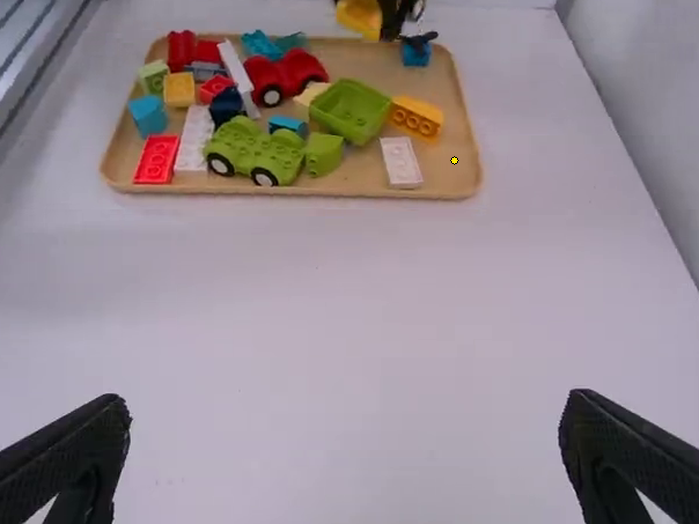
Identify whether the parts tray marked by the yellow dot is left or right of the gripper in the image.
Right

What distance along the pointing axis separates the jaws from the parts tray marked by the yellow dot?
0.404 meters

